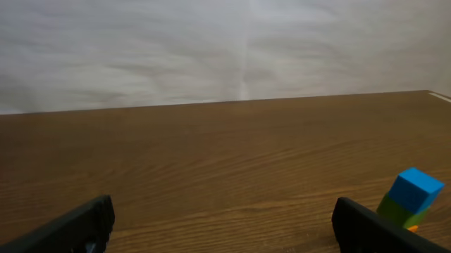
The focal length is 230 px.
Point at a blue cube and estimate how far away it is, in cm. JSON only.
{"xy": [416, 189], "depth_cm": 20.7}
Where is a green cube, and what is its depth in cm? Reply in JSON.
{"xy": [390, 210], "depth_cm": 23.1}
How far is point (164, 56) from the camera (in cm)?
57.5
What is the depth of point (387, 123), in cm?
61.0
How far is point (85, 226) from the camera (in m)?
0.08
